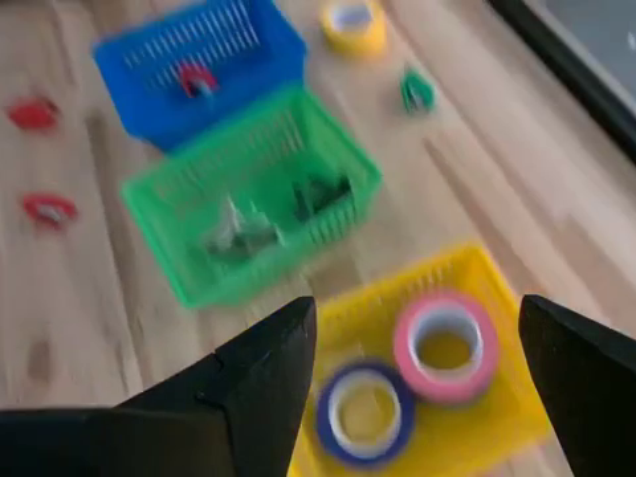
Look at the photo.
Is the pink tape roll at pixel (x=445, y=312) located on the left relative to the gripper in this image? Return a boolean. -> false
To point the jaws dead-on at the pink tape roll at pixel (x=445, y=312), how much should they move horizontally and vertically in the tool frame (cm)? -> 2.7 centimeters to the right, 7.4 centimeters down
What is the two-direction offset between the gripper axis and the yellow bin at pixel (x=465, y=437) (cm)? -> 4.2 centimeters to the right, 15.5 centimeters down
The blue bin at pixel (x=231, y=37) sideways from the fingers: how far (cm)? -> 15.7 centimeters to the left
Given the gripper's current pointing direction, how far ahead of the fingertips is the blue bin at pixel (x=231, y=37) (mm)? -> 357 millimeters
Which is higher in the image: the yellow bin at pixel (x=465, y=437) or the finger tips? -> the finger tips
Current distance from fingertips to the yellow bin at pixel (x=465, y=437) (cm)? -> 19.6 centimeters
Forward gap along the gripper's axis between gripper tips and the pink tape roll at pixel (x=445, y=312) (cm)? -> 12.9 centimeters
